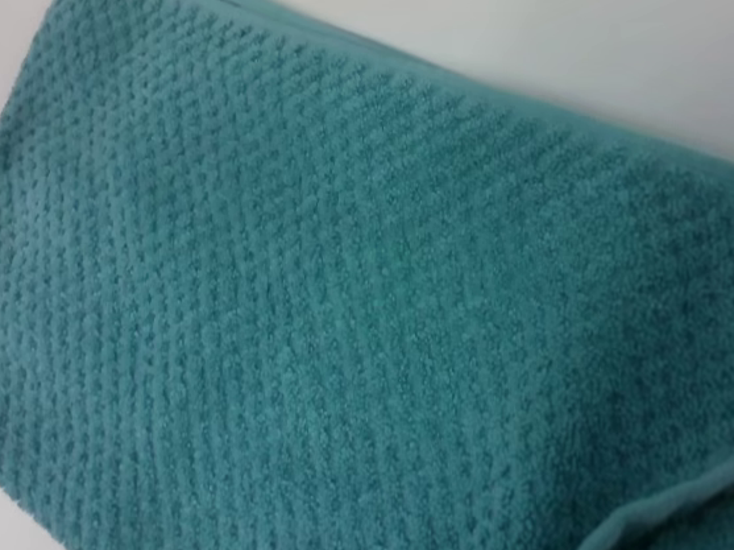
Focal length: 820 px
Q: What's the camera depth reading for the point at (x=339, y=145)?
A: Approximately 212 mm
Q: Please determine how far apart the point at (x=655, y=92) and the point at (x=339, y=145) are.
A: Approximately 77 mm
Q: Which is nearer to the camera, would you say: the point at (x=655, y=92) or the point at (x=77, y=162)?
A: The point at (x=655, y=92)
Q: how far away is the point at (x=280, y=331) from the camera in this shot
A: Approximately 211 mm
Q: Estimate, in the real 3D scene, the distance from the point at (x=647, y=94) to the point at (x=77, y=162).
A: Approximately 157 mm
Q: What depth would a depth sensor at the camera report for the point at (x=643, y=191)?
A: Approximately 187 mm
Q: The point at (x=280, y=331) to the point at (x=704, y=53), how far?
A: Approximately 121 mm
